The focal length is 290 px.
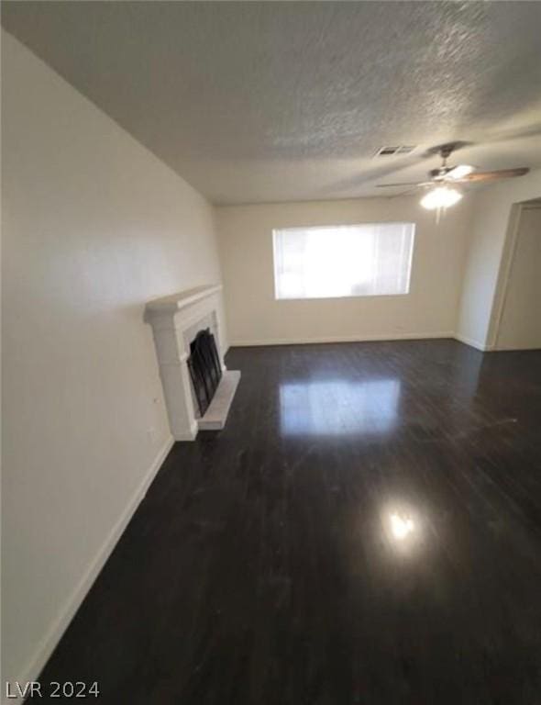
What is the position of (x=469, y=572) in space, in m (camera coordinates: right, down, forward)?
(0.99, 1.10, 1.44)

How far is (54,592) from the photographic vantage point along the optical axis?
1238 mm

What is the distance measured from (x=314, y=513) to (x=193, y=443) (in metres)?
1.26

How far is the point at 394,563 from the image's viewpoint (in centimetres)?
150

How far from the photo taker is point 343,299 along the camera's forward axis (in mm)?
5184

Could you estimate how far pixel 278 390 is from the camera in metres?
3.58

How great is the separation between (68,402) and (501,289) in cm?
539

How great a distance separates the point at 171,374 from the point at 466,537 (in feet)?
7.48

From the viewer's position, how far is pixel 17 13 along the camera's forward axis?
1.04 metres

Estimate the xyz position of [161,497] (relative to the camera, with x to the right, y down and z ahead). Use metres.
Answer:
(-0.76, 1.02, 2.02)

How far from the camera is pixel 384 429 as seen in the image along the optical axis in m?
2.66

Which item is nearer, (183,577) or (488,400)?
(183,577)

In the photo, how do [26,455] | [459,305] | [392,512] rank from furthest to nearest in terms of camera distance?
[459,305] > [392,512] > [26,455]

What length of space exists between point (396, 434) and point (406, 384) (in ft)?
3.90

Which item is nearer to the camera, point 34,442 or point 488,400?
point 34,442

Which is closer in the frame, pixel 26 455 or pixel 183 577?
pixel 26 455

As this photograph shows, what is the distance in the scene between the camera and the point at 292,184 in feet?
11.9

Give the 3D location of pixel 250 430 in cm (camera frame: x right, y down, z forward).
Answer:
(-19, 75, 275)

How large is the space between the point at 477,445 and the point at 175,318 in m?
2.70

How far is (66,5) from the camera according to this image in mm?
1021

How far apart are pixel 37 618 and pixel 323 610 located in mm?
1181

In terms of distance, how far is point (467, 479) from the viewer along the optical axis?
2.04 m

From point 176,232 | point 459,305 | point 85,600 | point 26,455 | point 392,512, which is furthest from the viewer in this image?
point 459,305
